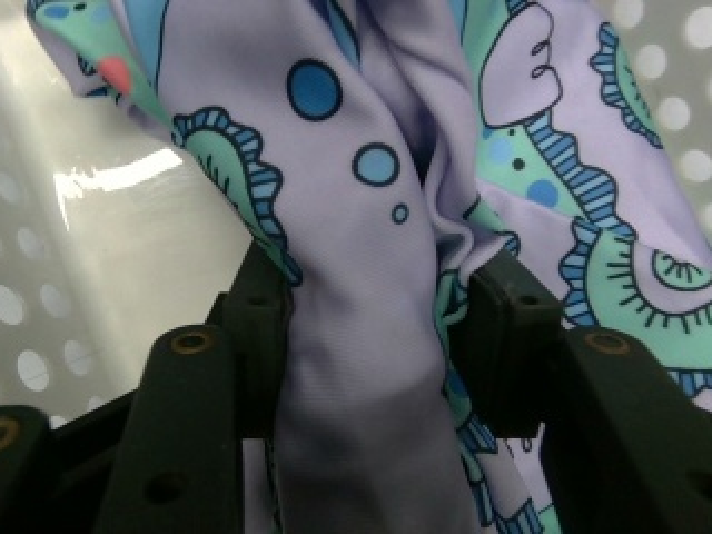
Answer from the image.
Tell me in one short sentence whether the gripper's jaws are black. Yes, the gripper's jaws are black.
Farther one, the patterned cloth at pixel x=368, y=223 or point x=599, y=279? point x=599, y=279
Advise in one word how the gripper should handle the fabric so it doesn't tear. Gently
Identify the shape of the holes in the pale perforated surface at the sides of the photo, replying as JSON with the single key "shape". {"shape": "round"}
